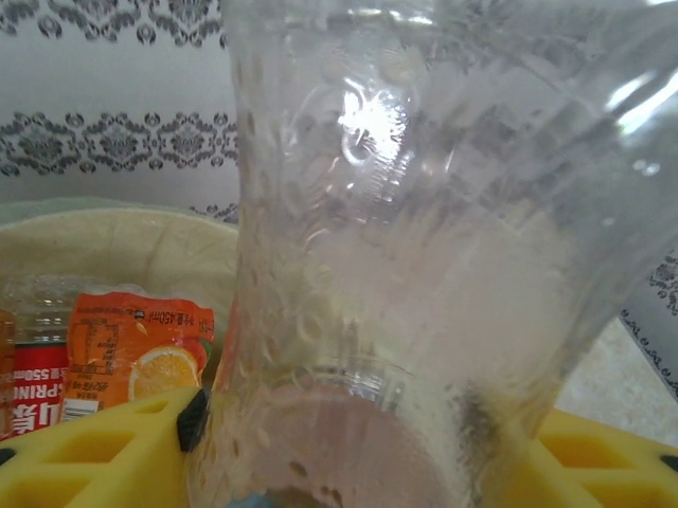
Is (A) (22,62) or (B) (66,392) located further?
(A) (22,62)

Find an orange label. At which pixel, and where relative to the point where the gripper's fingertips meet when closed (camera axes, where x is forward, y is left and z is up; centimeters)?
[132, 349], offset (8.0, 8.4, -0.5)

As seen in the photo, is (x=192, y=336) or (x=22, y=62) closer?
(x=192, y=336)

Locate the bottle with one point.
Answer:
(424, 212)

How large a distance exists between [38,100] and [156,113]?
0.279 feet

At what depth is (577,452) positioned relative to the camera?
7.1cm

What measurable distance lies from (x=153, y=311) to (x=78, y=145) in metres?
0.259

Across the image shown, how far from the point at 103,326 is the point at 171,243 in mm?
92

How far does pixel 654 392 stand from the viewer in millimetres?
666

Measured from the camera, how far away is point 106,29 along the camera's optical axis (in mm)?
291

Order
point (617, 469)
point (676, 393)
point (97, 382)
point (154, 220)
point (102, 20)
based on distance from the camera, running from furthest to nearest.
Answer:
point (676, 393) > point (102, 20) > point (154, 220) > point (97, 382) > point (617, 469)

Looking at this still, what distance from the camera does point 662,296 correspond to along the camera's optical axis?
735 mm

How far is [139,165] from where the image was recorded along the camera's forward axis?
40.3 centimetres

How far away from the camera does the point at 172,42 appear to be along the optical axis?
31.4 cm

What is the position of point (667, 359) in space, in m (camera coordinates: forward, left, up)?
(0.738, -0.602, -0.182)

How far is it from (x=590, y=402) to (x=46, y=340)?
698 mm

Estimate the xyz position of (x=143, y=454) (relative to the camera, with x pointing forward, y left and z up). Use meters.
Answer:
(0.063, 0.029, -0.030)

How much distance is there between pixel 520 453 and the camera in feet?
0.217

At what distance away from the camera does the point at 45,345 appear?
0.197m
